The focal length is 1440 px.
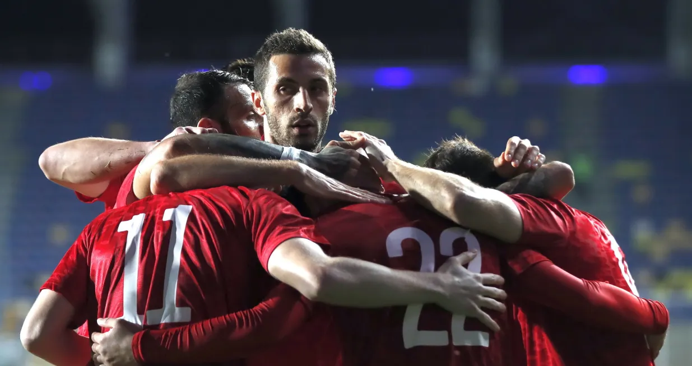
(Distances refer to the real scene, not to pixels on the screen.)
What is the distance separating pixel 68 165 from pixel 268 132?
40.0 inches

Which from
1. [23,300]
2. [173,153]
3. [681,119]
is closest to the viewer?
[173,153]

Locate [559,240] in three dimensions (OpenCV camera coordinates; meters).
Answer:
(0.77, 0.21, 5.18)

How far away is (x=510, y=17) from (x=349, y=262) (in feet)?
82.4

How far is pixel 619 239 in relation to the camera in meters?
24.1

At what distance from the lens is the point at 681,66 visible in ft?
89.2

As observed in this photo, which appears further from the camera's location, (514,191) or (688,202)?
(688,202)

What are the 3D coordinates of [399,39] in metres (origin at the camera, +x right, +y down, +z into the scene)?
(1.06, -2.86, 28.70)

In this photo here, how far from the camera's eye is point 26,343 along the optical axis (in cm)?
502

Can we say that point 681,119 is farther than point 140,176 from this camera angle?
Yes

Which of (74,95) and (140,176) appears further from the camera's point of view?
(74,95)

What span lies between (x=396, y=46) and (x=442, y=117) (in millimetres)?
1784

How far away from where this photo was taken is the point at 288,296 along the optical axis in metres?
4.68

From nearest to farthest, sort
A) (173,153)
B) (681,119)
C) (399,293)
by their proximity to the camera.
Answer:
(399,293) < (173,153) < (681,119)

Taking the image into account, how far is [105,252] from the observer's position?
195 inches

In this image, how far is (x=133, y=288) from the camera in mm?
4762

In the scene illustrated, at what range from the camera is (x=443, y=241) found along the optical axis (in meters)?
4.99

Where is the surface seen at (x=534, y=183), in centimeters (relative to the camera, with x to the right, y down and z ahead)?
(73, 0, 559)

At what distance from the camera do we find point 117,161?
670cm

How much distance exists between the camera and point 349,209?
16.9 feet

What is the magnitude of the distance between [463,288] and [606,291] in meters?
0.62

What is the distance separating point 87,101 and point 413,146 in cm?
647

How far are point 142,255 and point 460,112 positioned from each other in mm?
22890
